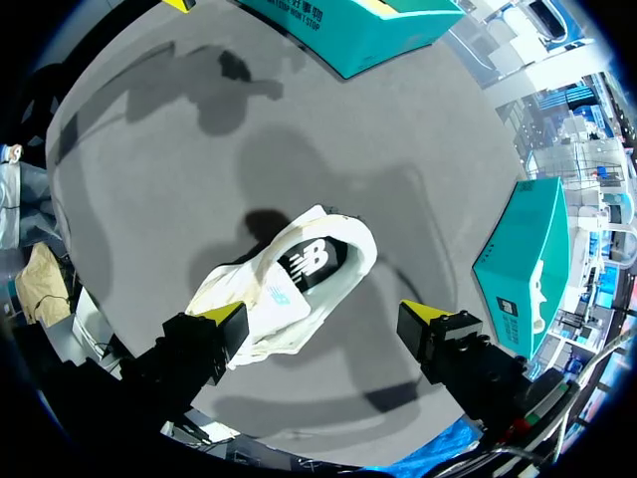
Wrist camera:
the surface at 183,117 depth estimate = 9 inches
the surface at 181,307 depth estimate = 10 inches
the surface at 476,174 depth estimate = 13 inches
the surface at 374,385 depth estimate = 12 inches
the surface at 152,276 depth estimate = 9 inches
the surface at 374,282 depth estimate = 12 inches
